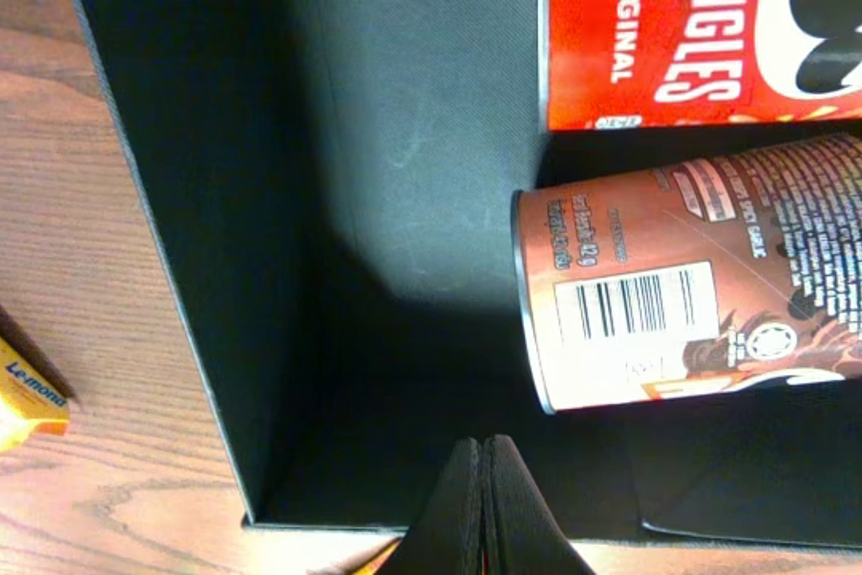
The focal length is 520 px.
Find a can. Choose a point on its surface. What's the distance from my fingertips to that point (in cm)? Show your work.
Where the fingertips would meet: pixel (474, 475), depth ≈ 9.5 cm
Can: pixel (776, 264), depth ≈ 11.6 cm
Forward = object depth - fingertip depth = 11.6 - 9.5 = 2.1 cm
Right of the fingertips ≈ 6.8 cm
Down from the fingertips ≈ -4.0 cm
Total distance = √(forward² + right² + down²) = √(2.1² + 6.8² + (-4.0)²) = 8.2 cm
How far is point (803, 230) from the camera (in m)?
0.116
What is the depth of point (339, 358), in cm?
22.1
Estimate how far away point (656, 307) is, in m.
0.122
